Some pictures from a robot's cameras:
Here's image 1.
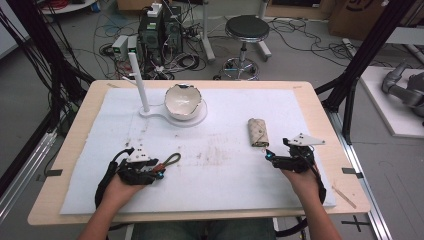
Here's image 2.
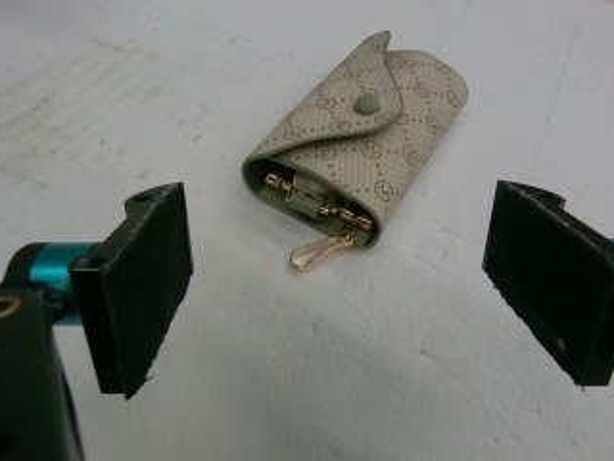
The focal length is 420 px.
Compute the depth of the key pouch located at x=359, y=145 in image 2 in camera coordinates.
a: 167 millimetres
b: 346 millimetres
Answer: a
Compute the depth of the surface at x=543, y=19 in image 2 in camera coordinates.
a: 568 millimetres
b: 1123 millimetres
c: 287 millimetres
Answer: c
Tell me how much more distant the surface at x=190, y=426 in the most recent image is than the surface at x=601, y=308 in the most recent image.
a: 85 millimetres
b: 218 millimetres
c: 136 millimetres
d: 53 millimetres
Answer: d
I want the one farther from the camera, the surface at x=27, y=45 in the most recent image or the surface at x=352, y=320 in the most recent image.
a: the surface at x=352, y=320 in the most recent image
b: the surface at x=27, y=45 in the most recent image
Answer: b
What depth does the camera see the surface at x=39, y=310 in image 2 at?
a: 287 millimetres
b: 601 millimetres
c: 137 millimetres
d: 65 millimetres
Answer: d
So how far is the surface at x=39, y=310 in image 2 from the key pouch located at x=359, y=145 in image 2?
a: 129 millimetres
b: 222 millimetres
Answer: a
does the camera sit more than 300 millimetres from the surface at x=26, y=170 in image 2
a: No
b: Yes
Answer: a
